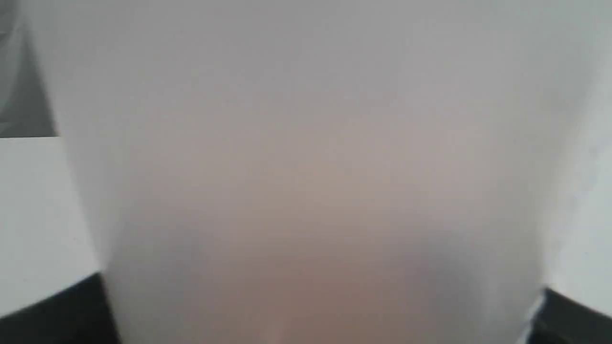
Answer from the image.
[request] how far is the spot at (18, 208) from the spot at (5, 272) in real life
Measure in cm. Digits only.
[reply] 8.3
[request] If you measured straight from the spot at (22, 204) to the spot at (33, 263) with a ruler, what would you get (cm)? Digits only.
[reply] 8.6
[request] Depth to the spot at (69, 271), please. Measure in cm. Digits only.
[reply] 26.4
